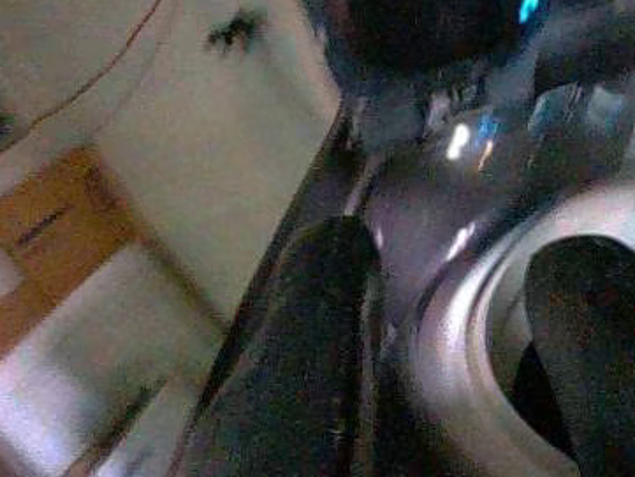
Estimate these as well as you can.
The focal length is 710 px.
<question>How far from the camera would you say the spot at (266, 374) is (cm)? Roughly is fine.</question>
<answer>7 cm</answer>
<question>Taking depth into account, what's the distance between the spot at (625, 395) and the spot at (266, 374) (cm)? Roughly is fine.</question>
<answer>4 cm</answer>
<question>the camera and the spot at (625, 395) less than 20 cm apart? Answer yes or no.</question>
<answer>yes</answer>
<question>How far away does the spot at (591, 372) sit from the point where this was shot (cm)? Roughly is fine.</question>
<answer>8 cm</answer>
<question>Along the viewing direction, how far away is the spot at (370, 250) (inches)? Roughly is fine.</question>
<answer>4 in</answer>
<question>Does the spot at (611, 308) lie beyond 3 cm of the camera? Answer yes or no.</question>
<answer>yes</answer>
